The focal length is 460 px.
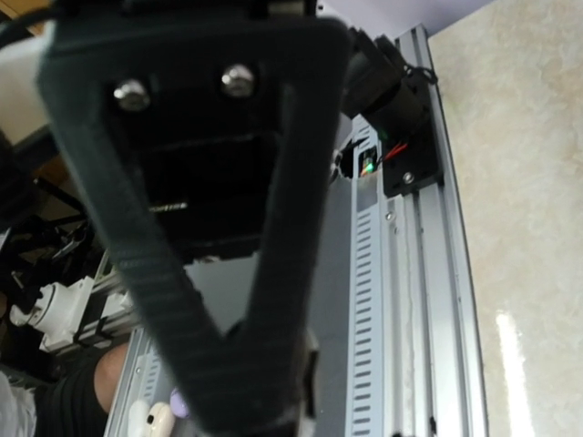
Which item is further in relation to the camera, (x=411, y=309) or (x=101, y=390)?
(x=101, y=390)

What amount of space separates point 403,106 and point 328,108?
0.443 metres

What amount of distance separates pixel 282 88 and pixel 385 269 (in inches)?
15.44

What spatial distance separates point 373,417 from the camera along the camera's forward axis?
379 millimetres

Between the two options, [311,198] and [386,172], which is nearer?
[311,198]

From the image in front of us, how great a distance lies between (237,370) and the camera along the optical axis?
72mm

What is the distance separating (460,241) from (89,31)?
1.284 ft

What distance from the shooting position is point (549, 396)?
0.289 m

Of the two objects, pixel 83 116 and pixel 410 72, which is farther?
pixel 410 72

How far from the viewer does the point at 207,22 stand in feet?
0.284

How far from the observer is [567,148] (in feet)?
1.249

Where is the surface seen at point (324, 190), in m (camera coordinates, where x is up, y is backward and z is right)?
(0.005, -0.083, 0.007)

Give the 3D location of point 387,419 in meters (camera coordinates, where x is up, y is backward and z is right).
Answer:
(-0.169, -0.369, 0.085)

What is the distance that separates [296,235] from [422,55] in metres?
0.617

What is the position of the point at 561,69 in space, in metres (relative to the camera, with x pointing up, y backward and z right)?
(0.155, -0.429, 0.286)

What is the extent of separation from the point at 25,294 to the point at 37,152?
0.888 meters

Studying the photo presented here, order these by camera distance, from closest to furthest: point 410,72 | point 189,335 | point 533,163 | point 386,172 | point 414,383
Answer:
point 189,335, point 414,383, point 533,163, point 386,172, point 410,72

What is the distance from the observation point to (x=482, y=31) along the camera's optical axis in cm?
55.2

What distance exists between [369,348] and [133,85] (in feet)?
1.260

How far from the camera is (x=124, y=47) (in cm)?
8.1

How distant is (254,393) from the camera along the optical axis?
0.232ft

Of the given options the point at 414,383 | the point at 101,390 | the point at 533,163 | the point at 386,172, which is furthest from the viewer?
the point at 101,390

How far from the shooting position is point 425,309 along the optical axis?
402mm
